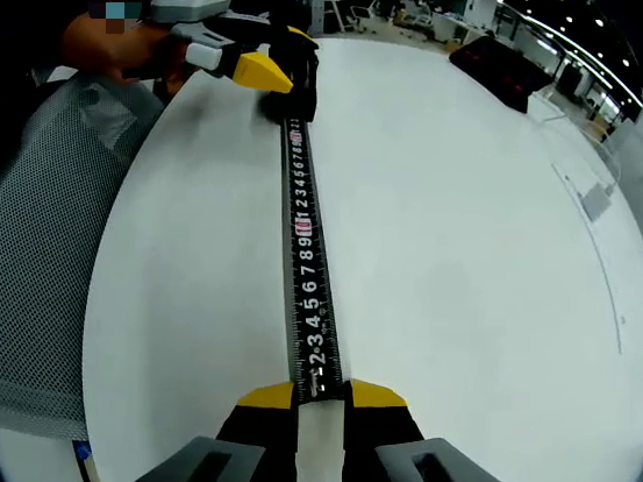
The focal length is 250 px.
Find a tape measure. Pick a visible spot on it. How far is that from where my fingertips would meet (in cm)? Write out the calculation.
Where the fingertips would meet: pixel (328, 372), depth ≈ 12.5 cm
Tape measure: pixel (312, 327), depth ≈ 11.7 cm
Forward = object depth - fingertip depth = 11.7 - 12.5 = -0.8 cm
Right of the fingertips ≈ -0.8 cm
Down from the fingertips ≈ -2.9 cm
Straight-line distance = √(forward² + right² + down²) = √((-0.8)² + (-0.8)² + (-2.9)²) = 3.1 cm
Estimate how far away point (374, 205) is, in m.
0.177
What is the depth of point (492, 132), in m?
0.227
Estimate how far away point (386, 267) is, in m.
0.157
